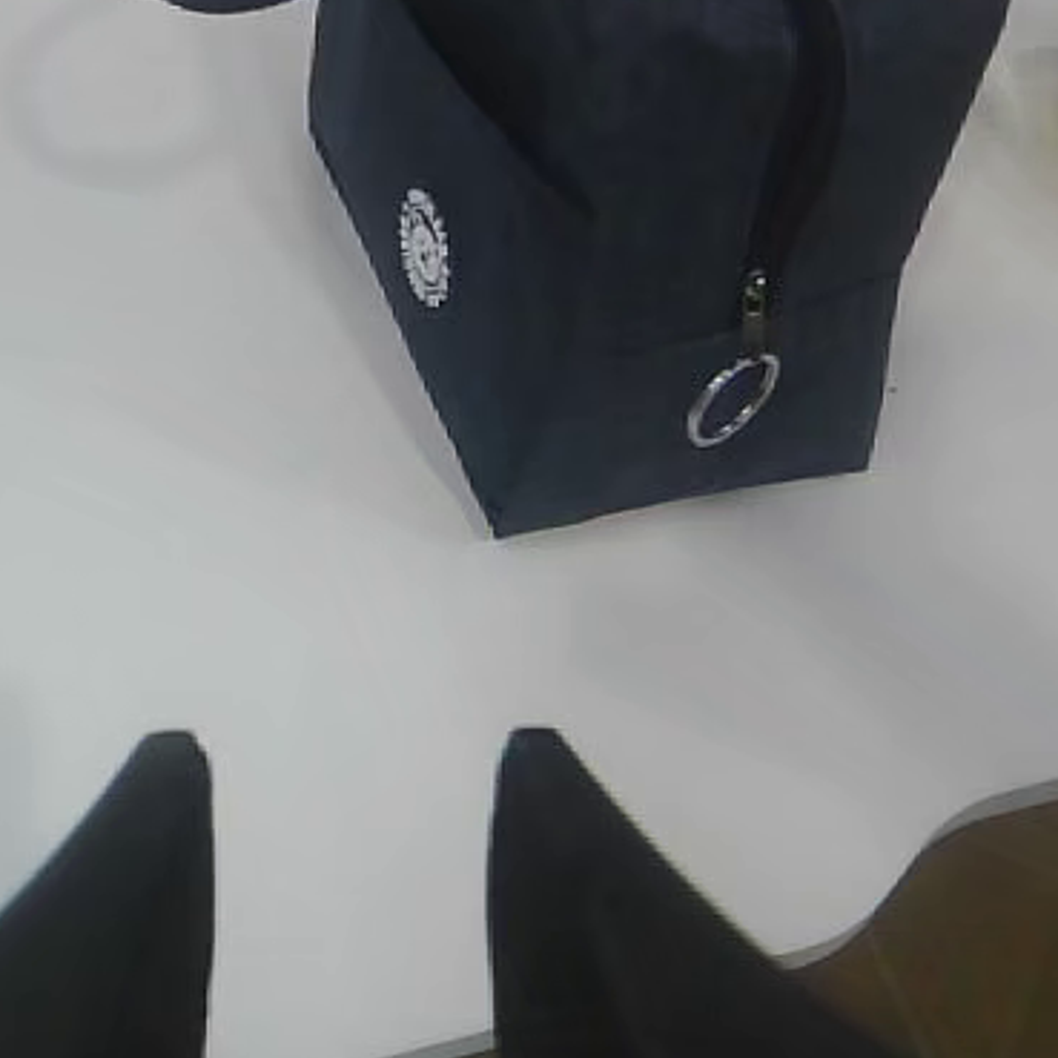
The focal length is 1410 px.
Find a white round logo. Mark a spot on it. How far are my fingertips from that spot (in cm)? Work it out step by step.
Where the fingertips would meet: at (356, 877), depth ≈ 12.0 cm
White round logo: at (422, 227), depth ≈ 40.6 cm
Forward = object depth − fingertip depth = 40.6 − 12.0 = 28.6 cm
Right of the fingertips ≈ 2.6 cm
Down from the fingertips ≈ -10.2 cm
Total distance = √(forward² + right² + down²) = √(28.6² + 2.6² + (-10.2)²) = 30.5 cm
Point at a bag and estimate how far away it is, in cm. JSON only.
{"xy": [646, 75], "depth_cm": 29.9}
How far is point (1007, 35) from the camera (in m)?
0.56
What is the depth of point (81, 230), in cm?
50.6
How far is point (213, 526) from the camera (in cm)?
42.5
